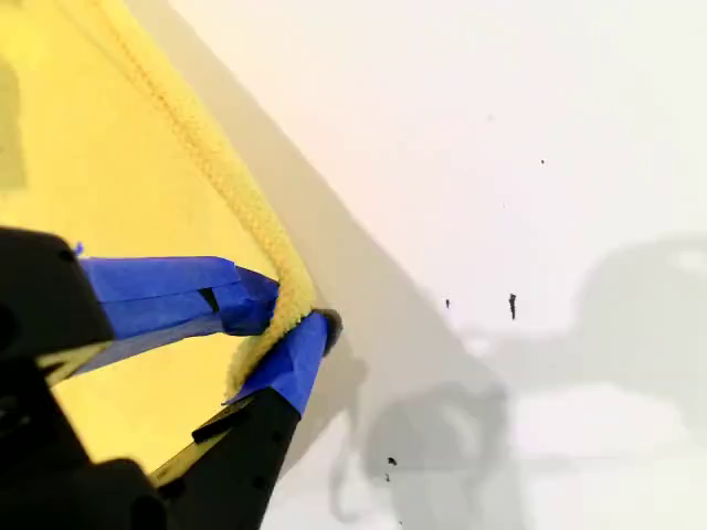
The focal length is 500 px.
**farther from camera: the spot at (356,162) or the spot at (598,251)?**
The spot at (356,162)

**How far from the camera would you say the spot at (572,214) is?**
152 millimeters

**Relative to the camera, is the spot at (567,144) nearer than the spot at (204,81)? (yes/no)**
Yes

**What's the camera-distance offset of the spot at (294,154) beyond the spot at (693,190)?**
46 millimeters

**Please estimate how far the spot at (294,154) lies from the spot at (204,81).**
47 millimeters

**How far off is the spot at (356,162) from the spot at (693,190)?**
102 millimeters

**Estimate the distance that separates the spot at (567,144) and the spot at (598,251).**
33 millimeters

